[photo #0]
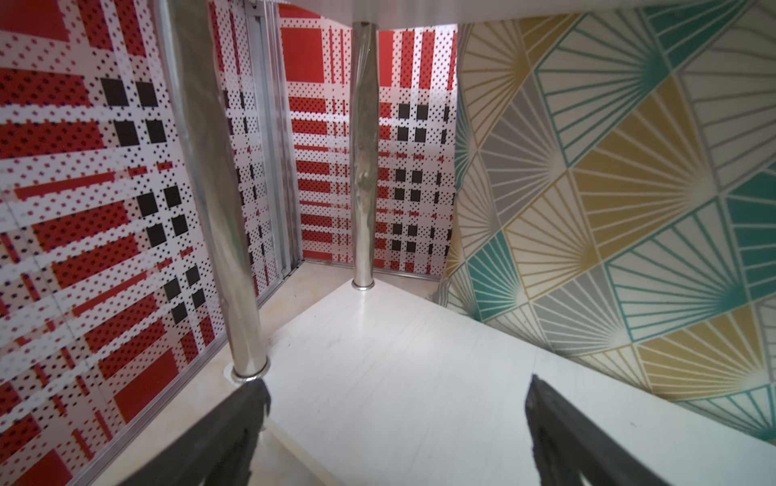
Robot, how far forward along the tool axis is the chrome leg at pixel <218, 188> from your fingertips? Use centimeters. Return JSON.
{"answer_cm": 10.5}
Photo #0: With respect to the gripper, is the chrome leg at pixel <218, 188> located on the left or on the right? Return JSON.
{"answer": "left"}
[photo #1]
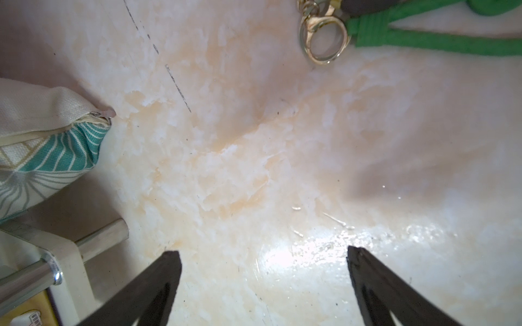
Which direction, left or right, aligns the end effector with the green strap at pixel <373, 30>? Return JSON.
{"answer": "right"}
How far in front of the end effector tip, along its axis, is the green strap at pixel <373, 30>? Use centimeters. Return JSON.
{"answer_cm": 5.0}
